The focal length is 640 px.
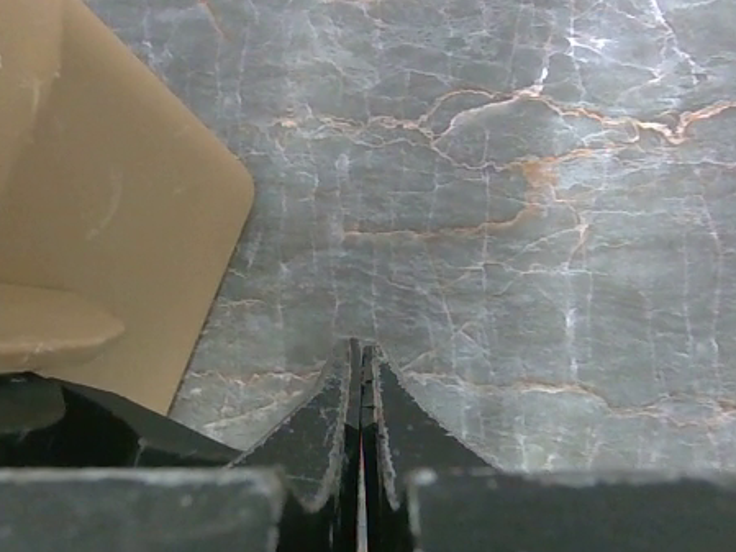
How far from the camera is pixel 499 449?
0.208 metres

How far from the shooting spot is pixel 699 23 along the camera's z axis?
211 millimetres

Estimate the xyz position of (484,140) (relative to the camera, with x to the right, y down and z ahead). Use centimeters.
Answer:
(3.9, -4.6, 21.7)

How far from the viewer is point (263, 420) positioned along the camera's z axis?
0.219 metres

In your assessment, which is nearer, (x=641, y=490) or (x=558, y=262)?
(x=641, y=490)

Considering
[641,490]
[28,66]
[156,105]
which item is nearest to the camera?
[641,490]

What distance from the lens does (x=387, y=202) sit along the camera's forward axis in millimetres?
220

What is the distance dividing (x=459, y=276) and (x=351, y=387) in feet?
0.350

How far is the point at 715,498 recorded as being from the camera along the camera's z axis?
0.111 ft

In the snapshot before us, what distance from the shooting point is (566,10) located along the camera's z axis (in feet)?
0.713

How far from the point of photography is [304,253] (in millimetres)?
222

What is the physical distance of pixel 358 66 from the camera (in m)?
0.226

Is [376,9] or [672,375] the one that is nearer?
[672,375]

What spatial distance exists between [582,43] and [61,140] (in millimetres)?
172

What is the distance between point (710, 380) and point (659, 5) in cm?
12.4

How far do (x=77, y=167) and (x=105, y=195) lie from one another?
12 mm

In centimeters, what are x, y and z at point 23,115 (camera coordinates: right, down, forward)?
(-3.6, -1.7, 6.7)

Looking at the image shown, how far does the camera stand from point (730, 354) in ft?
0.658

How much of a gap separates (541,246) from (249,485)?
7.46 inches

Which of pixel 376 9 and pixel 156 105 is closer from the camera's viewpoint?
pixel 156 105

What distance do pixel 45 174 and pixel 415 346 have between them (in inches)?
5.20

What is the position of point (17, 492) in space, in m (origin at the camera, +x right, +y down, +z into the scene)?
(-0.019, 0.012, 0.034)

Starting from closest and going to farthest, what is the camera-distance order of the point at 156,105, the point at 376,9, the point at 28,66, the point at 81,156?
the point at 28,66 < the point at 81,156 < the point at 156,105 < the point at 376,9
